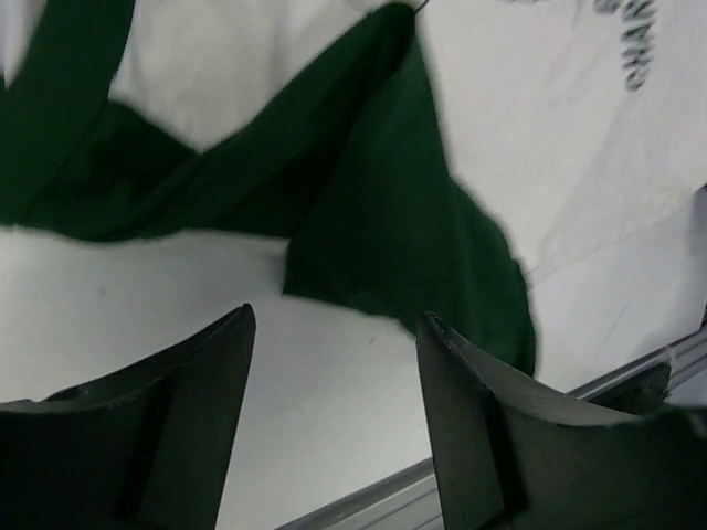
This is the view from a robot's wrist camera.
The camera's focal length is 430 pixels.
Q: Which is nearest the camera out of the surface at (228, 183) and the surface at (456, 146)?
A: The surface at (228, 183).
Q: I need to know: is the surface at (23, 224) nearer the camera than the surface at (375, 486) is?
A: Yes.
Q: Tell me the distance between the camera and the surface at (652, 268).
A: 457 mm.
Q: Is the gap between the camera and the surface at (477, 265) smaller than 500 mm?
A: Yes.
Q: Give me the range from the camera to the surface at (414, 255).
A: 204 mm.
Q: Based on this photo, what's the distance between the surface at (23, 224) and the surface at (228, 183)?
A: 73 mm.
